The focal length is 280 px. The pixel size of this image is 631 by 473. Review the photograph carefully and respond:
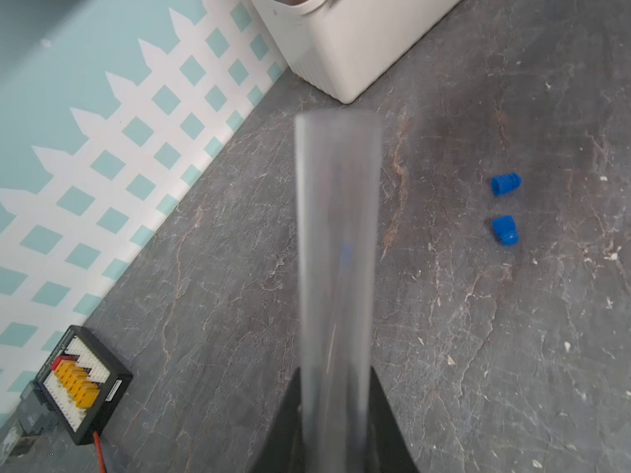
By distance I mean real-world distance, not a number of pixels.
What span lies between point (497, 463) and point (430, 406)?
0.046 m

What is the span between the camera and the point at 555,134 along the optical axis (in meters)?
0.243

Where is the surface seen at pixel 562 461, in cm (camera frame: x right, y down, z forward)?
(14.7, 12.5, 16.3)

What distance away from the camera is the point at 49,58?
341mm

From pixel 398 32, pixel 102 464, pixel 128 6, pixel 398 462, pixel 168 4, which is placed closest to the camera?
pixel 398 462

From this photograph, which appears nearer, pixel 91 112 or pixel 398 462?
pixel 398 462

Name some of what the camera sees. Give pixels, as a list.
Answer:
- clear test tube (335, 242)

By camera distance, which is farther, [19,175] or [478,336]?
[19,175]

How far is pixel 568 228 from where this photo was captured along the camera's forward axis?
0.682 ft

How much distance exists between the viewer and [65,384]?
1.131ft

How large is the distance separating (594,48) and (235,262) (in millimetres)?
442

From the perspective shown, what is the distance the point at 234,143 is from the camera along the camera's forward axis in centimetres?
46.7

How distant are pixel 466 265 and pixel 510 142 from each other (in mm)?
128

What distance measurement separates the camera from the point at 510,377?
18.9 centimetres

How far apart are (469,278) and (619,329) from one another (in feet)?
0.302

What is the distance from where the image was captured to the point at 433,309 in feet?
0.748

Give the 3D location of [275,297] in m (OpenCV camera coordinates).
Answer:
(-0.040, 0.059, 0.303)

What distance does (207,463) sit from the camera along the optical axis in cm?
26.1
